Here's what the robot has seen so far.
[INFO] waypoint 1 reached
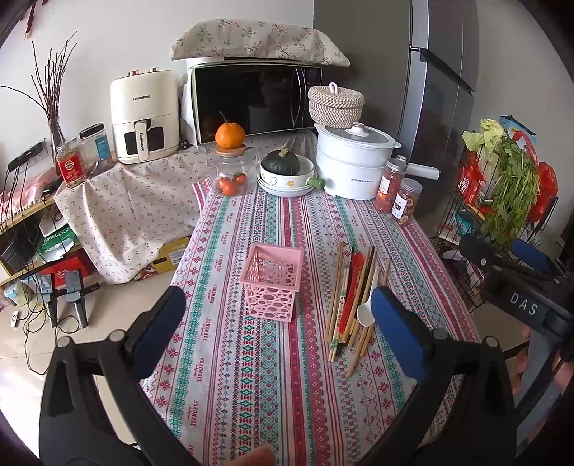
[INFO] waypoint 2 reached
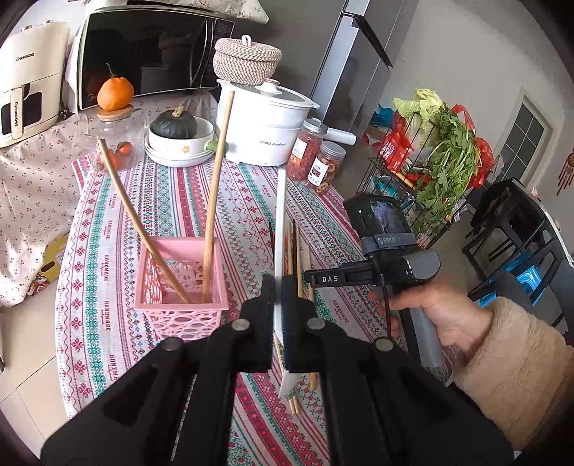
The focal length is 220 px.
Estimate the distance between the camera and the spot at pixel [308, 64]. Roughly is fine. 59 cm
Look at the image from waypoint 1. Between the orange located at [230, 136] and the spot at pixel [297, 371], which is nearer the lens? The spot at pixel [297, 371]
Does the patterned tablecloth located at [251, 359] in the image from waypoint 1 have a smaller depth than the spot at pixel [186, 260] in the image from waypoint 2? No
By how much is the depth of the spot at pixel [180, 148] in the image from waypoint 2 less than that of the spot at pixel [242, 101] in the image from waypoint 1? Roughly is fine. 21 cm
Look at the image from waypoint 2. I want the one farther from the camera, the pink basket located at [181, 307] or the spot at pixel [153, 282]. The spot at pixel [153, 282]
